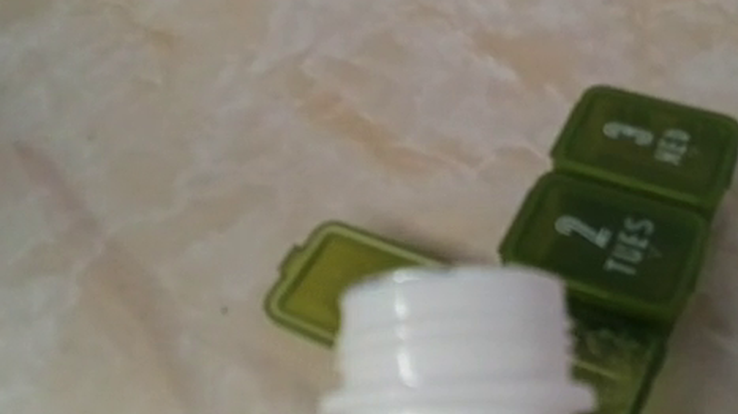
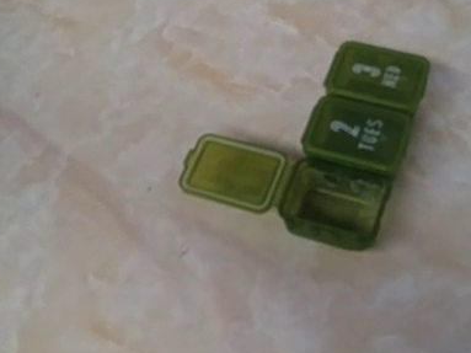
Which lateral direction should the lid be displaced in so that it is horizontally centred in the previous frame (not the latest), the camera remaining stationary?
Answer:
left
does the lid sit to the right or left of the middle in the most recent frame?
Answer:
right
